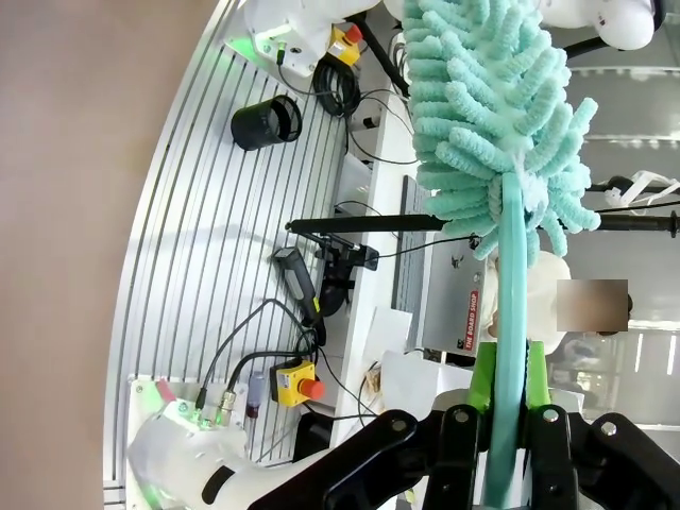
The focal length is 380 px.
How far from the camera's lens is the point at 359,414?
2.654 ft

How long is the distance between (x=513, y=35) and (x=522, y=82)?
0.026m

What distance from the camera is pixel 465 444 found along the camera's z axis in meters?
0.092

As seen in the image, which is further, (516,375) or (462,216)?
(462,216)

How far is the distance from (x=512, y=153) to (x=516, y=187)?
0.050 feet

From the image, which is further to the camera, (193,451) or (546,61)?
(193,451)

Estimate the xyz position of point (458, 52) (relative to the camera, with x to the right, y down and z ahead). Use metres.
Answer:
(0.049, -0.099, 0.147)

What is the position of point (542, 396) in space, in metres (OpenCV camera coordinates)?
(0.063, 0.040, 0.110)

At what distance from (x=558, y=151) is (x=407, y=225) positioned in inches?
13.09

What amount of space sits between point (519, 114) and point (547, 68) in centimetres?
3.0

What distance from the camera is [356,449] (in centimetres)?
9.5

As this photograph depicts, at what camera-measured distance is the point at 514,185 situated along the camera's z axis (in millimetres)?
140

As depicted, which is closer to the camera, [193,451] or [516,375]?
[516,375]

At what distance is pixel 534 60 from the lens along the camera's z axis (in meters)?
0.145

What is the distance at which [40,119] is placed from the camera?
28.4 cm

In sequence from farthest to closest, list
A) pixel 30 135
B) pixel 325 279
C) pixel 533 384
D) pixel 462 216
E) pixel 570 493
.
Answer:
pixel 325 279
pixel 30 135
pixel 462 216
pixel 533 384
pixel 570 493

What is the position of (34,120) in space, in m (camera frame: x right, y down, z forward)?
(-0.323, -0.159, 0.277)

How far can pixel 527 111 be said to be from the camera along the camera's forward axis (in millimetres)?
146

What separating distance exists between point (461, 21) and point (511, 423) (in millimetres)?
180

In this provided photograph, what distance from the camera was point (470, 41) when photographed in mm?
153

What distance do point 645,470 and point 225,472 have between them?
0.451 metres

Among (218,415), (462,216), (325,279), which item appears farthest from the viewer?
(325,279)

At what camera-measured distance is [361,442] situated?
98 millimetres
